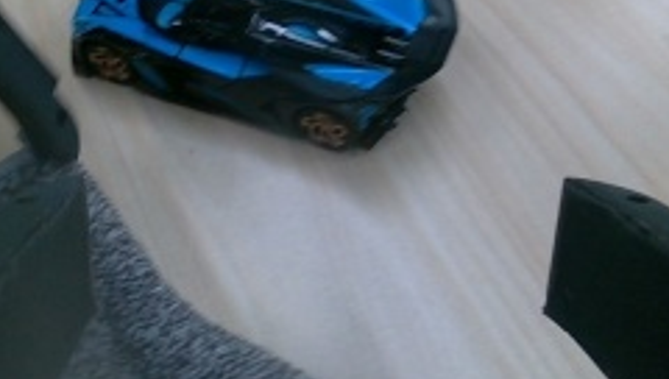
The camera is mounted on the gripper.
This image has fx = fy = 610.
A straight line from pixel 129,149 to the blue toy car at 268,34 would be 6.6 cm long.
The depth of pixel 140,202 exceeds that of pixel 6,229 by 13.2 cm.
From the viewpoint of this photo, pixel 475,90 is 23.4 cm away.
